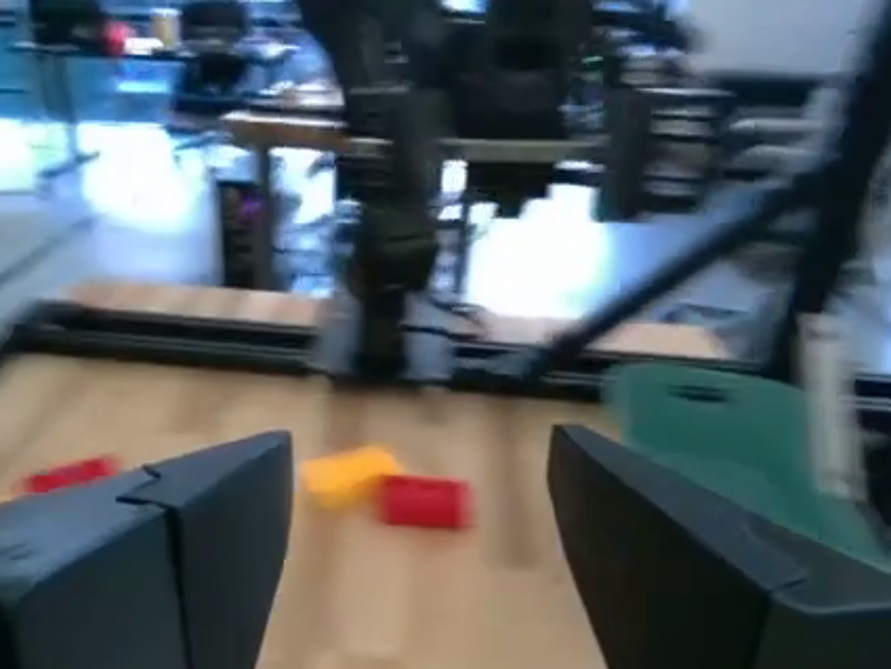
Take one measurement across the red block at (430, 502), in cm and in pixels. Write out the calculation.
Real span: about 6.4 cm
Endpoints: (379, 498), (469, 505)
Span in the image = sqrt((469 - 379)^2 + (505 - 498)^2) = 90 px
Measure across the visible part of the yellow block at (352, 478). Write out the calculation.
Real span: about 3.7 cm
Endpoints: (346, 453), (358, 502)
Span in the image = sqrt((358 - 346)^2 + (502 - 453)^2) = 50 px
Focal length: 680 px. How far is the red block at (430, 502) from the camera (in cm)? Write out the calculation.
Distance = focal length * real span / span in the image = 680 * 6.4 / 90 = 48.4 cm
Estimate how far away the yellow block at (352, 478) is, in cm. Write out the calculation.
Distance = focal length * real span / span in the image = 680 * 3.7 / 50 = 50.3 cm
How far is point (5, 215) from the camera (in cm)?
347.2
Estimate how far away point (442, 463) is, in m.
0.546
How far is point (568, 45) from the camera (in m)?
0.322
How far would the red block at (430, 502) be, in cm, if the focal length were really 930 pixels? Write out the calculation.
Distance = focal length * real span / span in the image = 930 * 6.4 / 90 = 66.1 cm
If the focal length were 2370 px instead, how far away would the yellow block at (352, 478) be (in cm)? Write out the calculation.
Distance = focal length * real span / span in the image = 2370 * 3.7 / 50 = 175.4 cm
